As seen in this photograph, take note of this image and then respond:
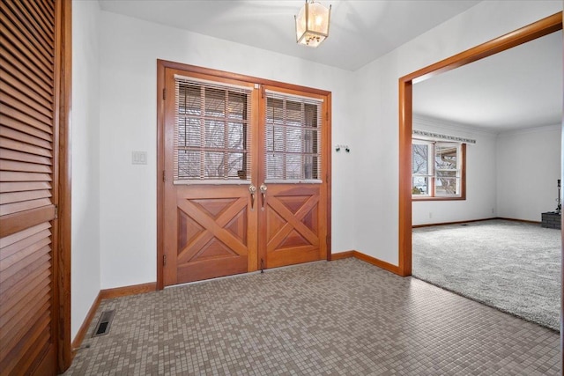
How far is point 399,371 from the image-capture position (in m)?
1.37

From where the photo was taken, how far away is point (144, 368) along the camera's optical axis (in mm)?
1390

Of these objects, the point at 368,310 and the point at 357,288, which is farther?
the point at 357,288

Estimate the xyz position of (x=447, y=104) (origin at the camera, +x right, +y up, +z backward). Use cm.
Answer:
(328, 166, -496)

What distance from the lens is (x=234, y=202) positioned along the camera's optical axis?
9.04 feet

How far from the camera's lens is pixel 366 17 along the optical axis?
2314mm

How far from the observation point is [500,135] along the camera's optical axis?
743cm

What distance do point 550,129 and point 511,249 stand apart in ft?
15.8

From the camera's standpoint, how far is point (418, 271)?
2.93 m

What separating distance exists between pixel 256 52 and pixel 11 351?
9.83 ft

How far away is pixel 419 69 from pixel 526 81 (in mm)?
2556

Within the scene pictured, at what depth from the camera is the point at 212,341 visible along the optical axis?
1.63 meters

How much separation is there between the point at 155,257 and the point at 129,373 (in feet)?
3.88

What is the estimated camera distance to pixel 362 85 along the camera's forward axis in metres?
3.39

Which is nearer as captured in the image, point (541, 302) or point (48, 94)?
point (48, 94)

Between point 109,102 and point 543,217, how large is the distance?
9025mm

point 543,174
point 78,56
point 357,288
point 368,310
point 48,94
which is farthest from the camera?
point 543,174

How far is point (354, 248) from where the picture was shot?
348 centimetres

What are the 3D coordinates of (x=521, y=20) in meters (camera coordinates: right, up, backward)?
(1.78, 1.25, -1.87)

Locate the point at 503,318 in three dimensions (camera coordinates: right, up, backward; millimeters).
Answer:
(1696, -998, -1916)

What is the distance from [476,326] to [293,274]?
5.37 ft

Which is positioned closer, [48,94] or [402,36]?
[48,94]

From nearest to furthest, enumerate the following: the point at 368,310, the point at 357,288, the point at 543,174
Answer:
the point at 368,310 → the point at 357,288 → the point at 543,174
